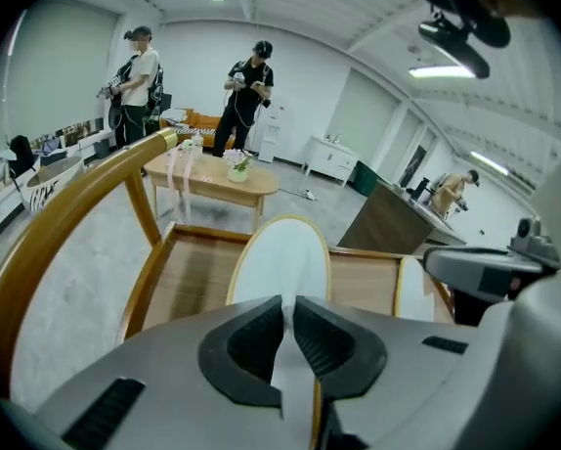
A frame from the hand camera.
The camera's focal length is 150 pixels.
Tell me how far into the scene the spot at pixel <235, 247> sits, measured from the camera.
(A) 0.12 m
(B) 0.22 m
B
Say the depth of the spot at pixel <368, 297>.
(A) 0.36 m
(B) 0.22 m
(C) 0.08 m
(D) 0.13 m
B
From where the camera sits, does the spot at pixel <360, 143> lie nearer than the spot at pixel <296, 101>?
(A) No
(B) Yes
A
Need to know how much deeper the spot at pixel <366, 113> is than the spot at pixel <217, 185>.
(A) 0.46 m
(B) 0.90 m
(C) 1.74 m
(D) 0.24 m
C
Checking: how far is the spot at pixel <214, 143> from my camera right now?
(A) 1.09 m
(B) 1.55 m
B
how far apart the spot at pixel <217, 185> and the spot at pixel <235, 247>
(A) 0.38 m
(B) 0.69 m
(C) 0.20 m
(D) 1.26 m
B
